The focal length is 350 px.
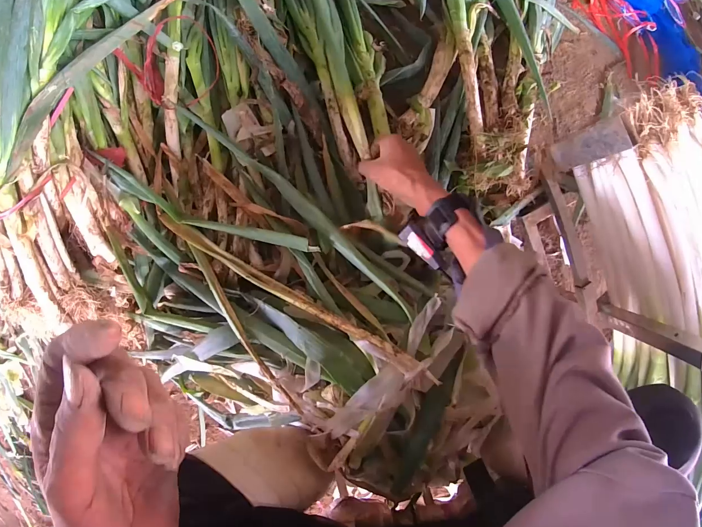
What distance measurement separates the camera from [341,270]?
0.548 metres

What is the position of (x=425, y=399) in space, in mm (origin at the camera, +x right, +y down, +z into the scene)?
(109, 187, 452)

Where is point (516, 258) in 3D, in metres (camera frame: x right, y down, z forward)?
(0.171, -0.006, 0.328)

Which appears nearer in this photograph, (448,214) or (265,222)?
(448,214)

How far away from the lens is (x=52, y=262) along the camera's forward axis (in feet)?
1.397

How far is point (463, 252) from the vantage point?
38.1 cm

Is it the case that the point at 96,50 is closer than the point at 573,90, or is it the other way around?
the point at 96,50

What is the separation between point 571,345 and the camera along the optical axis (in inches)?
10.59

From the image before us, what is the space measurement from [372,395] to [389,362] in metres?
0.051

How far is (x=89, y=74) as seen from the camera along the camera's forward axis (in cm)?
43.3

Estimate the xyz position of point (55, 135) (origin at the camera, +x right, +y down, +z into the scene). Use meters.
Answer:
(-0.506, -0.236, 0.410)

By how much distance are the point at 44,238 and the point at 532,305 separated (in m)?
0.693

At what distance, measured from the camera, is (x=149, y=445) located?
105 millimetres

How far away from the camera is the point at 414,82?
2.040 ft

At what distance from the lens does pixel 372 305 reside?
1.675 ft

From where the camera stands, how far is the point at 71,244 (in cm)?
48.6

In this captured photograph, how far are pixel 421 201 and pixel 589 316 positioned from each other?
0.345 metres

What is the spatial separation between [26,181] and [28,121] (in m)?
0.100

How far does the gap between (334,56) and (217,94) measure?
0.232m

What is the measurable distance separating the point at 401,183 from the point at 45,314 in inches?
24.17
